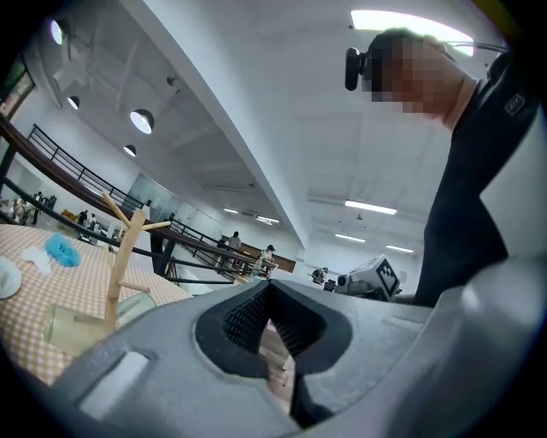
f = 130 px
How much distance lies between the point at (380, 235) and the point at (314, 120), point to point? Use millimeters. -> It's about 5585 mm.
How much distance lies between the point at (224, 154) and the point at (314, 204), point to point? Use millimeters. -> It's about 3586 mm.
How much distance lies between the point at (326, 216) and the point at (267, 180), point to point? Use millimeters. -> It's about 3962 mm.
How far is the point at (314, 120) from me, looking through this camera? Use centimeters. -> That's 205.8 cm.
